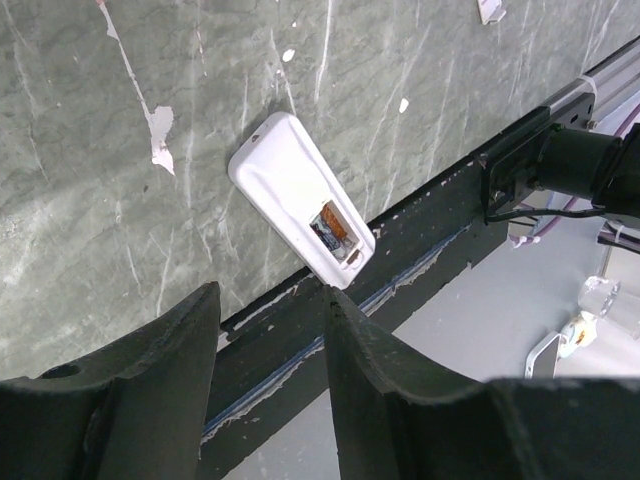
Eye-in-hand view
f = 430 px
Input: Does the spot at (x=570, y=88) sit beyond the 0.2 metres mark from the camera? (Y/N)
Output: Y
